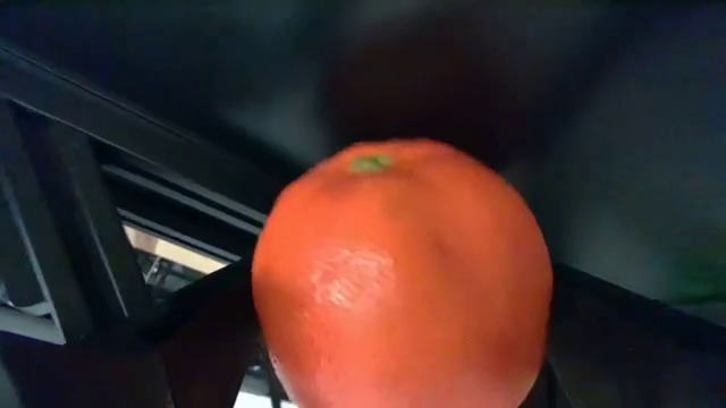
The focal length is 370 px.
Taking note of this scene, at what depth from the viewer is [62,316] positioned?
9.1cm

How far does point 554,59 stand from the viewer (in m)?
0.07

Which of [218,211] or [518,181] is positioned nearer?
[518,181]

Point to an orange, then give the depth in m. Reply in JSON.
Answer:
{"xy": [399, 272], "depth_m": 0.066}

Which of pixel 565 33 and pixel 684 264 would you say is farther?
pixel 684 264

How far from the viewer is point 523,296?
0.07 metres

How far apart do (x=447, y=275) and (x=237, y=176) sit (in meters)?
0.09

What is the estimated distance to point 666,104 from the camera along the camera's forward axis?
76mm

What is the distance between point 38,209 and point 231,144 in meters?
0.05

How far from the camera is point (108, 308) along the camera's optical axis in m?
0.10

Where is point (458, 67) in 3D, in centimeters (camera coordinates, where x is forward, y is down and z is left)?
(7.9, -3.0, -2.0)

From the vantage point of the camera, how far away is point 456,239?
0.07 meters

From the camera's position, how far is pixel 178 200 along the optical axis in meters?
0.13

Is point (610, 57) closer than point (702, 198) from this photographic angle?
Yes

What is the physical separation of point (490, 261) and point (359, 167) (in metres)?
0.03

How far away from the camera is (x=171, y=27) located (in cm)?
8.7

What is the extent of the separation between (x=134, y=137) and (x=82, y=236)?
0.107ft

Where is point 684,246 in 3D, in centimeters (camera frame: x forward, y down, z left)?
(11.8, 1.3, -10.4)
